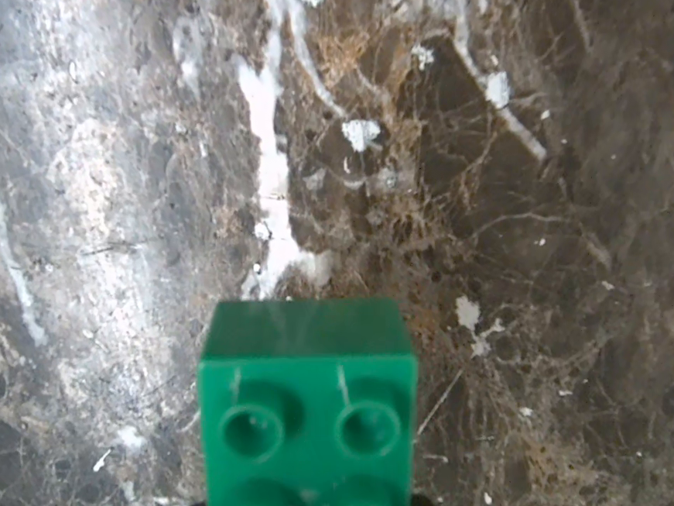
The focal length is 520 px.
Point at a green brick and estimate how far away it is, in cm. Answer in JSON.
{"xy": [308, 372], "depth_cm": 7.5}
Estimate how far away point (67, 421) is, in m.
0.171
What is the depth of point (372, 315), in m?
0.085
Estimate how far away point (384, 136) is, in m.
0.149
